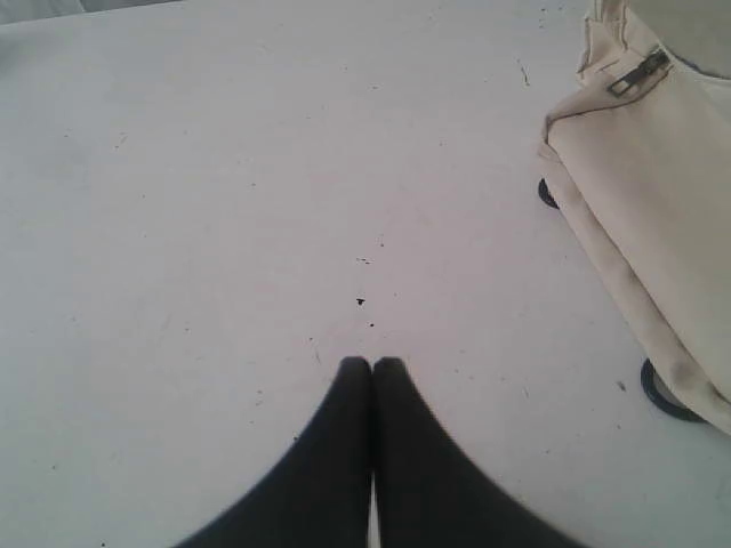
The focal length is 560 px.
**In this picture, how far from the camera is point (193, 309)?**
31.2 centimeters.

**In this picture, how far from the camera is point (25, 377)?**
29.5 centimeters.

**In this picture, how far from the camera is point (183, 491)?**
23.7 centimeters.

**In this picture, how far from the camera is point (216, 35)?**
60.7 centimeters.

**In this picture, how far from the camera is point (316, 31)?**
58.2 centimeters.

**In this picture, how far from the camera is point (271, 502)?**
6.8 centimeters.

